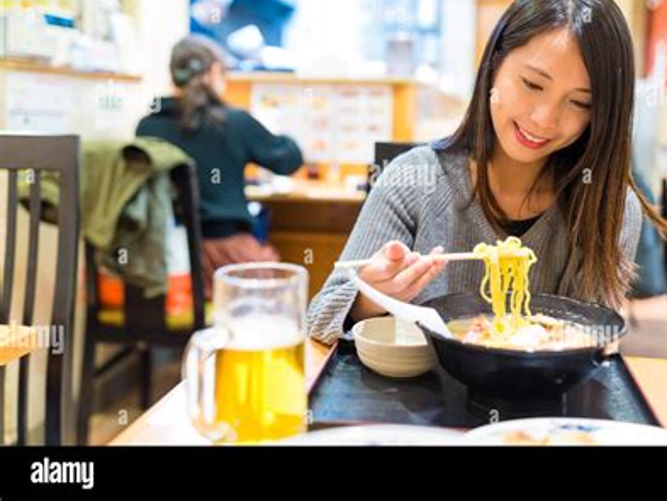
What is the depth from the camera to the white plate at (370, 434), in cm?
54.9
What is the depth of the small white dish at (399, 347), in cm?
71.3
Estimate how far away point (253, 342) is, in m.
0.52
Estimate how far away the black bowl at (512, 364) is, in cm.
60.3
